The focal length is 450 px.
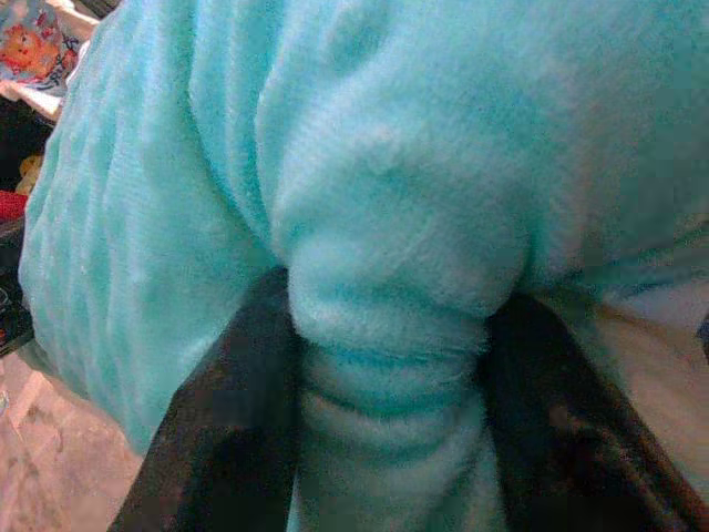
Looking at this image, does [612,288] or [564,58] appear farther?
[612,288]

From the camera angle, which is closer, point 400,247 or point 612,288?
point 400,247

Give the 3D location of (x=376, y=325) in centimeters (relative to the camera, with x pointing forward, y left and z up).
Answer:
(6.7, -0.3, -1.0)

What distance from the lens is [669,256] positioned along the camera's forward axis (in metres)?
0.077

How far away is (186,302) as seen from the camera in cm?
9.7

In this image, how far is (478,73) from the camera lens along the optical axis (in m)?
0.057

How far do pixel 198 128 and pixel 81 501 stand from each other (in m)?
1.090

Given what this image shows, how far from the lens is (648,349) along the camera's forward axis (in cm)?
8.6

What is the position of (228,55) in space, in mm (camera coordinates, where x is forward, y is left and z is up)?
(79, 23, 36)

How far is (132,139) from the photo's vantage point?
3.82 inches

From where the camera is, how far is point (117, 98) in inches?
4.13

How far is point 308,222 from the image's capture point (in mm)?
68

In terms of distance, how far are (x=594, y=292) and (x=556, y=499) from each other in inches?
1.58

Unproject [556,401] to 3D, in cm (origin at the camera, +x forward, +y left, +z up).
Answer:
(6.3, -2.9, -2.1)

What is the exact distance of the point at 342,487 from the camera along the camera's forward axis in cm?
7.8

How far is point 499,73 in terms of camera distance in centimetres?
5.7

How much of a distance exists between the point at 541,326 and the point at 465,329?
1.4 cm

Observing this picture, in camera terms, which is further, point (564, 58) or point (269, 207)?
point (269, 207)

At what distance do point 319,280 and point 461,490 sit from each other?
44 millimetres

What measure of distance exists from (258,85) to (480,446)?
7.3cm

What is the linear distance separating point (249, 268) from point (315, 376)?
0.030 metres
